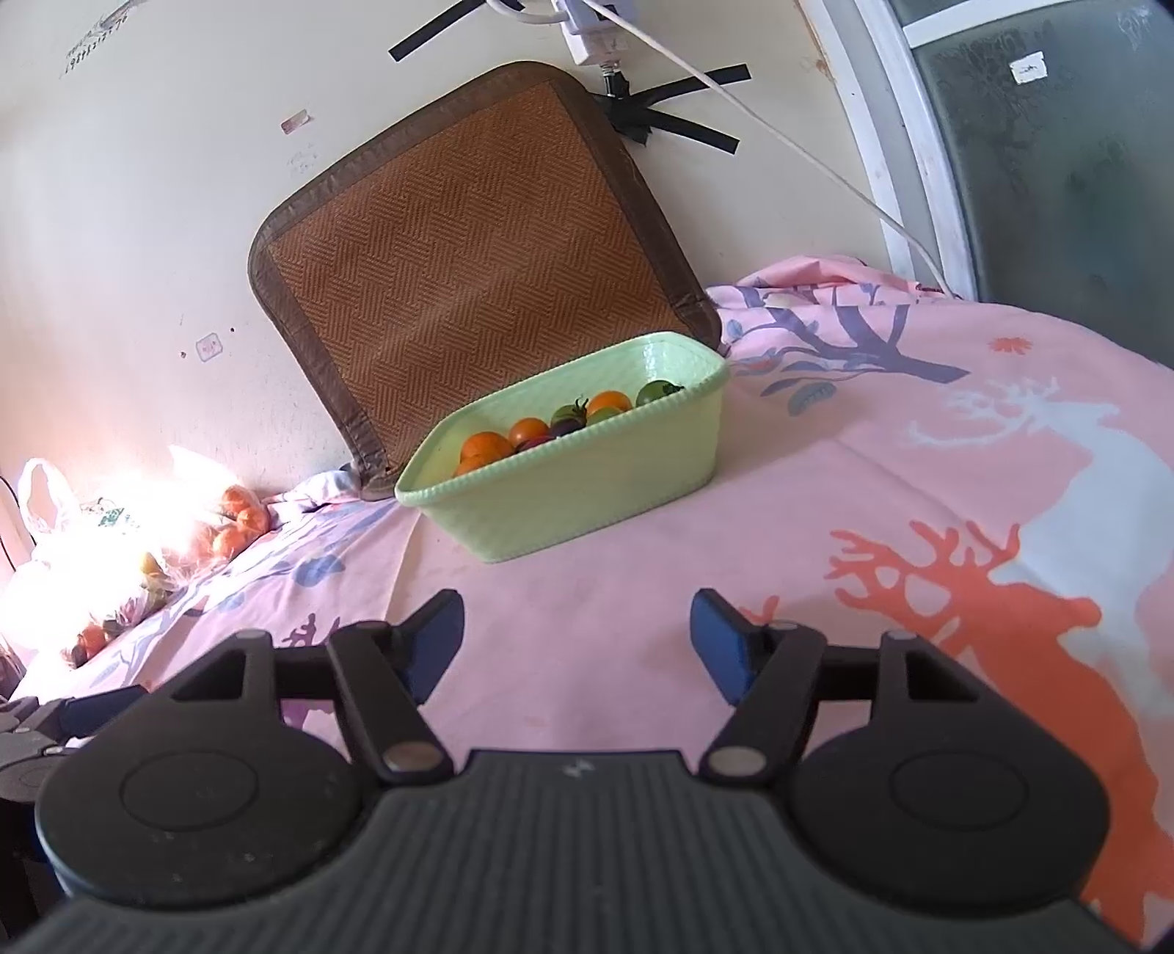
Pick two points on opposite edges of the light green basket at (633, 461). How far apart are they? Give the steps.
Actual size ≈ 14.4 cm
Edge pixels: (421, 509), (722, 391)
Size in pixels = sqrt((722 - 421)^2 + (509 - 391)^2) = 323 px
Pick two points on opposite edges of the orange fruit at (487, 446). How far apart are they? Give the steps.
Actual size ≈ 3.1 cm
Edge pixels: (461, 446), (513, 446)
Size in pixels = 513 - 461 = 52 px
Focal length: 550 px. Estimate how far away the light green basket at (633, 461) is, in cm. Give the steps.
Distance = focal length * actual size / size in pixels = 550 * 14.4 / 323 = 24.5 cm
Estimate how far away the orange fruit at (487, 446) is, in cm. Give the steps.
Distance = focal length * actual size / size in pixels = 550 * 3.1 / 52 = 32.8 cm
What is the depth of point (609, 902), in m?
0.036
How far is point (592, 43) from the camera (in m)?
0.387
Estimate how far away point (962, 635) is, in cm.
12.6
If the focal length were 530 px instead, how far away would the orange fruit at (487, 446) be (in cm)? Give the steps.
Distance = focal length * actual size / size in pixels = 530 * 3.1 / 52 = 31.6 cm
